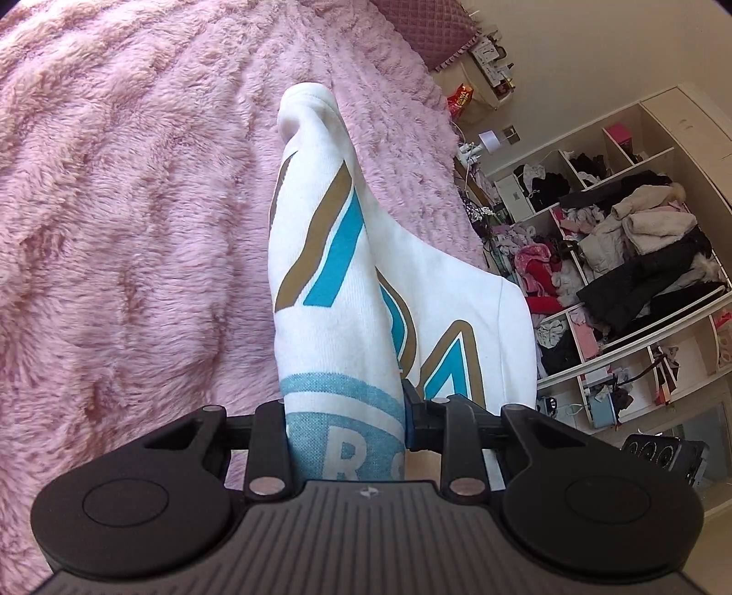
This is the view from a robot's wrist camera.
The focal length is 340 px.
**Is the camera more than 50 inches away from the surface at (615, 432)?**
yes

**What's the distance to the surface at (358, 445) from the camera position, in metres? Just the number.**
0.09

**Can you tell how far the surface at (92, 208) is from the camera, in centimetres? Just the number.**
14

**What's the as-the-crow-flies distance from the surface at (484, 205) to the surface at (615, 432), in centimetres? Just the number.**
182

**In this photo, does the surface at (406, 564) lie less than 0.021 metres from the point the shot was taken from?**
no

